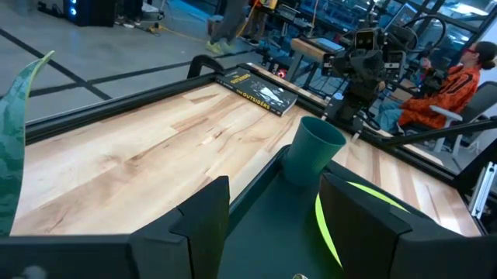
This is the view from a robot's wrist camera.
What size is the dark green cup along its longest edge in meters?
Roughly 0.119 m.
Give me the direct distance from the dark green cup near <320, 140> to the black book near <261, 91>. Report lengths in meters.
approx 0.373 m
Is the dark green cup more than 0.03 m in width? Write 1 for yes and 0 for no.
1
Which one is less deep in the scene, the black book or the dark green cup?
The dark green cup sits closer.
